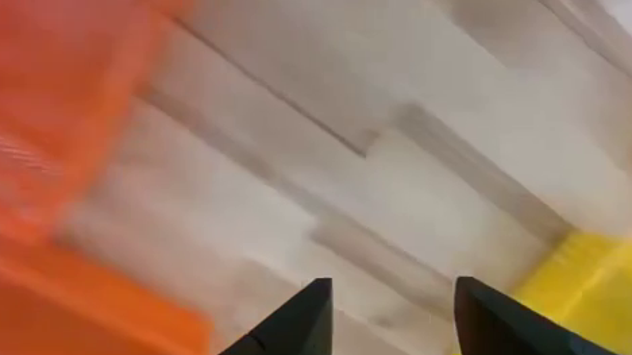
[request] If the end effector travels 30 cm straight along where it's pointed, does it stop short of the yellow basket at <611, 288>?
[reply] no
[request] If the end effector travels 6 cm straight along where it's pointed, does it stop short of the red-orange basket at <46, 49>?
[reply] yes
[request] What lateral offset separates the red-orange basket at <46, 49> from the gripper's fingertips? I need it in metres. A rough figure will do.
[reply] 0.17 m left
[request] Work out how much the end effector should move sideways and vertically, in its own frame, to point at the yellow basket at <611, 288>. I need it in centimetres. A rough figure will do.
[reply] 15 cm right, 8 cm down
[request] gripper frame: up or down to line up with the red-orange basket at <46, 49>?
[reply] up
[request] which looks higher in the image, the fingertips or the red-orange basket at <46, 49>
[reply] the red-orange basket at <46, 49>
